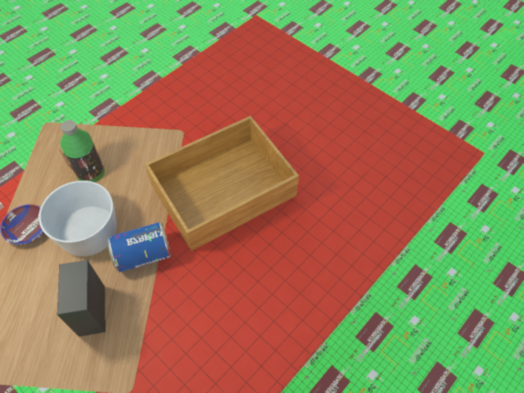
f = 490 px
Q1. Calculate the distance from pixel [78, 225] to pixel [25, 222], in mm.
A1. around 113 mm

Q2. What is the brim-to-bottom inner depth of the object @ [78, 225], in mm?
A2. around 80 mm

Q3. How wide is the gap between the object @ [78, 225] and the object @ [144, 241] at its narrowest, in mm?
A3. around 8 mm

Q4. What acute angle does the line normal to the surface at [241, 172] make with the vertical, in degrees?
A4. around 0 degrees

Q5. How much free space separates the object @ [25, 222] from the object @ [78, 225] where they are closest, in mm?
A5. around 13 mm

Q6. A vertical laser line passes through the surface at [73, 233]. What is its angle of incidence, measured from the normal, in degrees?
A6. around 0 degrees

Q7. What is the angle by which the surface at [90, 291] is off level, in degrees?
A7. around 88 degrees

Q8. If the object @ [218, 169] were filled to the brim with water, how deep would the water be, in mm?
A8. around 71 mm

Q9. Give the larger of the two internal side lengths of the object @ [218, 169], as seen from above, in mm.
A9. around 251 mm

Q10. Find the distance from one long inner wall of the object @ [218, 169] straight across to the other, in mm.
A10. around 184 mm

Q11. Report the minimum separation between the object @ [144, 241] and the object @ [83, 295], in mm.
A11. around 33 mm

